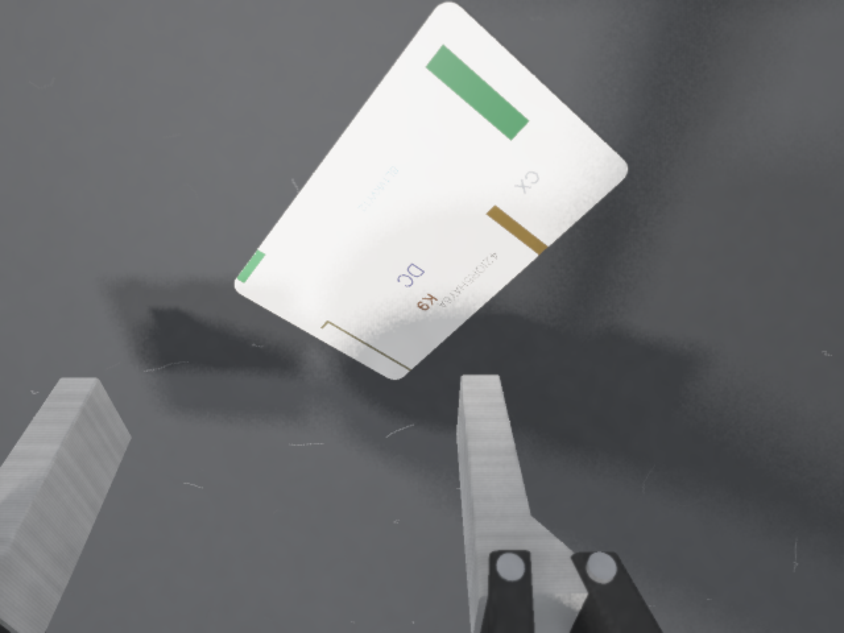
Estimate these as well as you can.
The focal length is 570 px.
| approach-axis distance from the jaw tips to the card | 3 centimetres. |
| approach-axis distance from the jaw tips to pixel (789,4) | 3 centimetres. |
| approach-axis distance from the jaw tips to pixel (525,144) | 3 centimetres. |
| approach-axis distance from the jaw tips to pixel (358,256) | 3 centimetres. |
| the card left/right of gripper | Right. |
